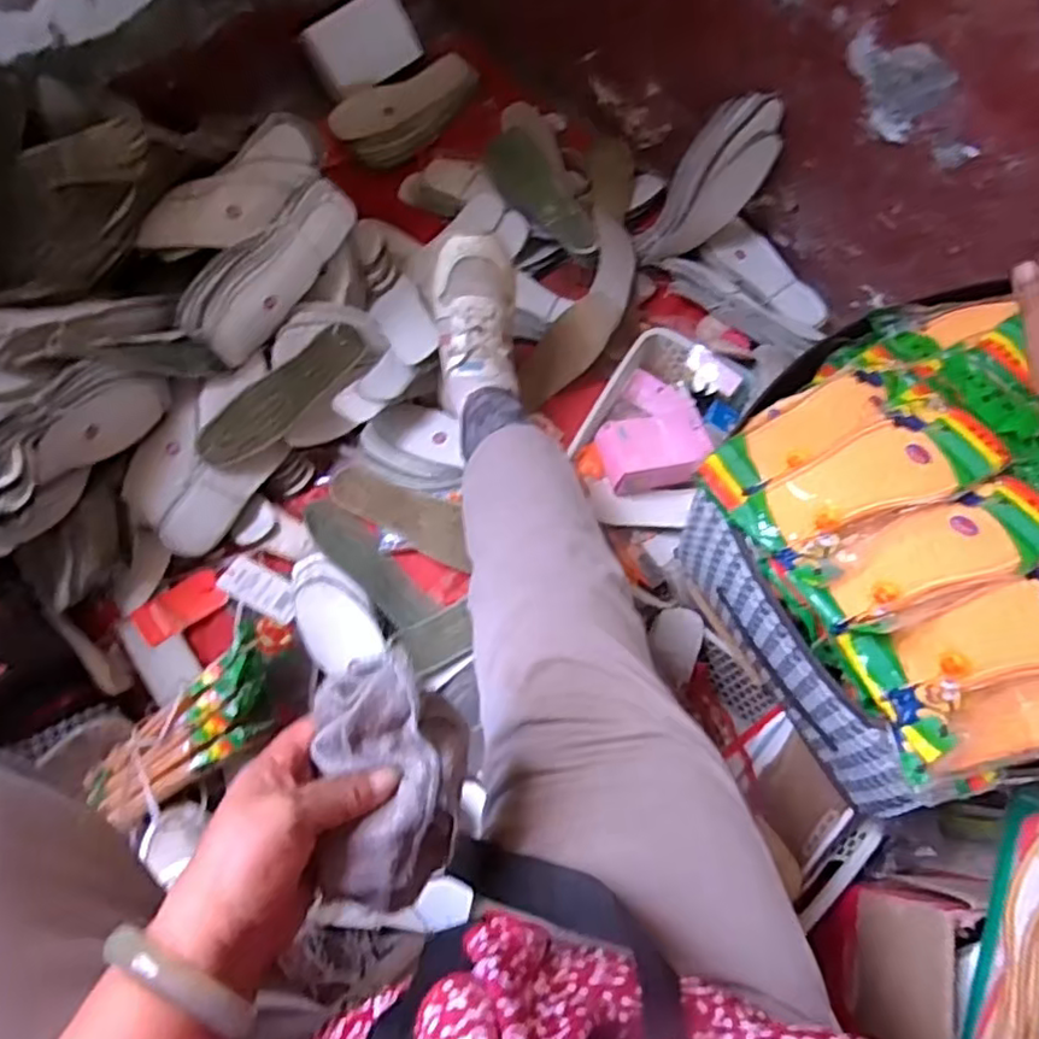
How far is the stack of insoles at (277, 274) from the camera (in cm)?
84.4
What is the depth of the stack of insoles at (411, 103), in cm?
106.4
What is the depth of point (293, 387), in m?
0.818
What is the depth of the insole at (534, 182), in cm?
95.8
